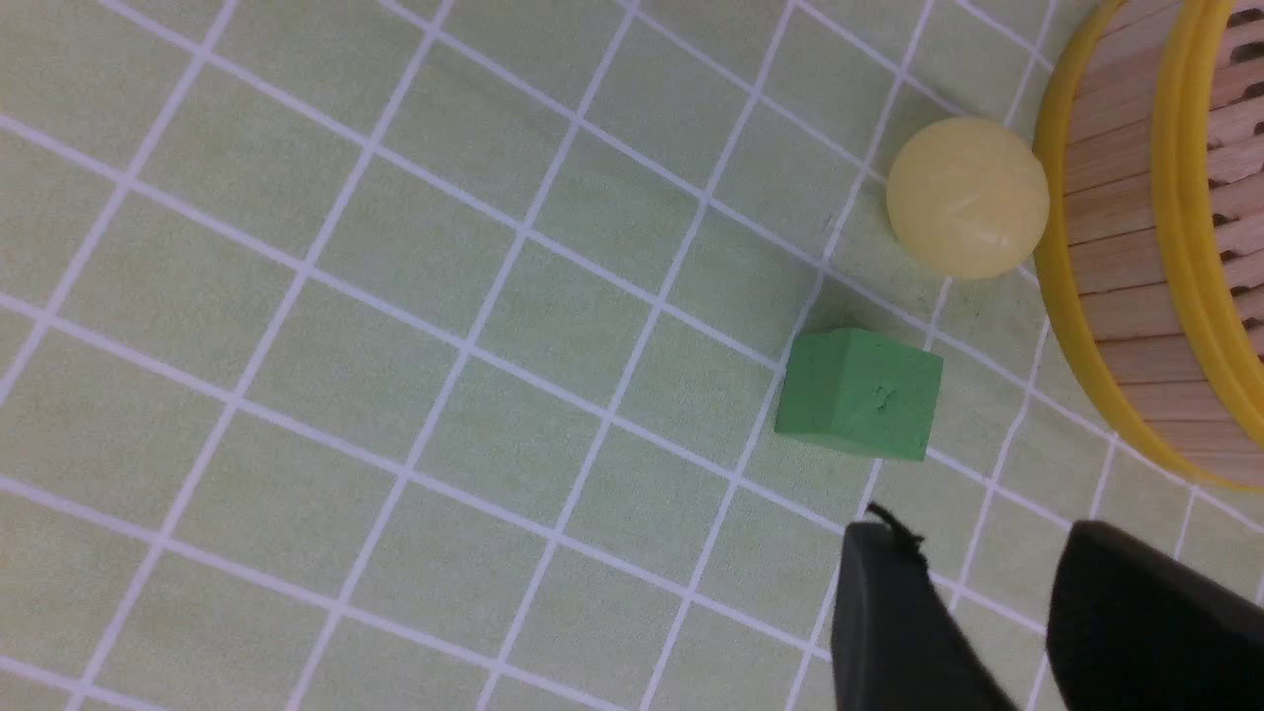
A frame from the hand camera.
[INFO] the pale yellow bun aperture needed: 5.3 cm
[INFO] the green cube aperture needed: 4.8 cm
[INFO] 3D dist the pale yellow bun located at (968, 197) to the green cube located at (857, 396): 7.9 cm
[INFO] the green cube camera depth: 26.7 cm
